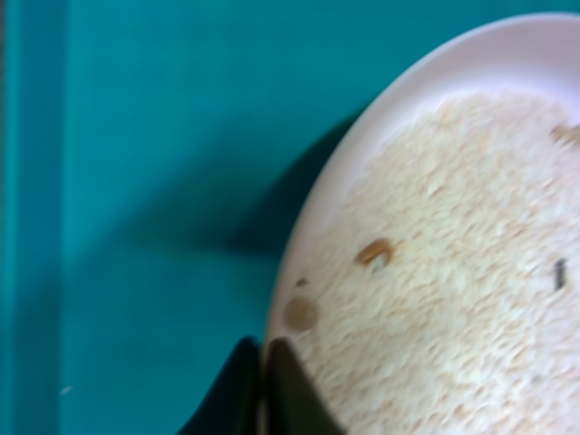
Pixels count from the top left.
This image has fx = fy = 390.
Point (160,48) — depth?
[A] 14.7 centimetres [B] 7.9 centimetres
A
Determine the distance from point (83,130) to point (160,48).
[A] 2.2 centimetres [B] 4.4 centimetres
B
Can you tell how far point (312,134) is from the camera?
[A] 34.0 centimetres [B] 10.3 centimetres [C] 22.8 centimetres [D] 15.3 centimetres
D
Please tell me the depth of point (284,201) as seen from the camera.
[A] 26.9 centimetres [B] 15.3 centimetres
B
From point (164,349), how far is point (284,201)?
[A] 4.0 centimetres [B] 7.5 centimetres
B
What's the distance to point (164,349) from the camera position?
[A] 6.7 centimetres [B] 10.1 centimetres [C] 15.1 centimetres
C
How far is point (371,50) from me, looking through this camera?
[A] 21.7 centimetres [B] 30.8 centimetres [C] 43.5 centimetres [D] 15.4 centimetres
D
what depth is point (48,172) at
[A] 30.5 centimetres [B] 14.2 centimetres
B
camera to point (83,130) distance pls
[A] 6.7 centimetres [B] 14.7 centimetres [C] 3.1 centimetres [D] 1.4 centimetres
B
